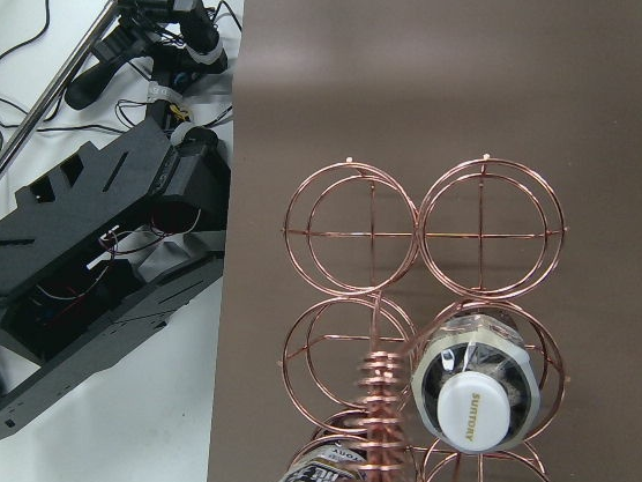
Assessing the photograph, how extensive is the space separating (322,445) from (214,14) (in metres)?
0.519

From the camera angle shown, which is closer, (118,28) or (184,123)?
(118,28)

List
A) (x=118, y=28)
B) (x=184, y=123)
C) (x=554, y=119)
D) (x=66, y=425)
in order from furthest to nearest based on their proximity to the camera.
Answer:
1. (x=66, y=425)
2. (x=184, y=123)
3. (x=118, y=28)
4. (x=554, y=119)

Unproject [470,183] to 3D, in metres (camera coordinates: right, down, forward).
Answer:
(0.132, -0.051, 0.473)

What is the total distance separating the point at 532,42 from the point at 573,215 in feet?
0.505

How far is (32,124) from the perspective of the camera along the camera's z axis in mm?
699

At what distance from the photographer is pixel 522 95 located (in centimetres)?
46.2

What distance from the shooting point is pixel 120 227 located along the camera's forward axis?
1.957 feet

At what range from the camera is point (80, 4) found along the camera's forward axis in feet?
2.332

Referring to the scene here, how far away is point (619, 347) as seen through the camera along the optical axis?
17.24 inches

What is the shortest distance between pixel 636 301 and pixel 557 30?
0.237 m

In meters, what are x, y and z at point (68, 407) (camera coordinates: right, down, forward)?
(-0.325, 0.214, 0.699)

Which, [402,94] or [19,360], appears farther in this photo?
[19,360]

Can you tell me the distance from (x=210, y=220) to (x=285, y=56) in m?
0.190

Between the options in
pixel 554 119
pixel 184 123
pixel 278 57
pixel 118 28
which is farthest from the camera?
pixel 184 123

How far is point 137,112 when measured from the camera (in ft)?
2.194

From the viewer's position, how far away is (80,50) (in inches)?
26.72

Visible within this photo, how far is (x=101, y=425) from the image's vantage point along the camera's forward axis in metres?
0.686

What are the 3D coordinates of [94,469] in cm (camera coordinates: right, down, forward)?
(-28.6, 28.9, 68.5)

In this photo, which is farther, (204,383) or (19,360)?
(19,360)

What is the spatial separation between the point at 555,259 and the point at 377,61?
238 millimetres

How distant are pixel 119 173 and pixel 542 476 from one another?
0.478m

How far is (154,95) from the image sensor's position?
0.628 m
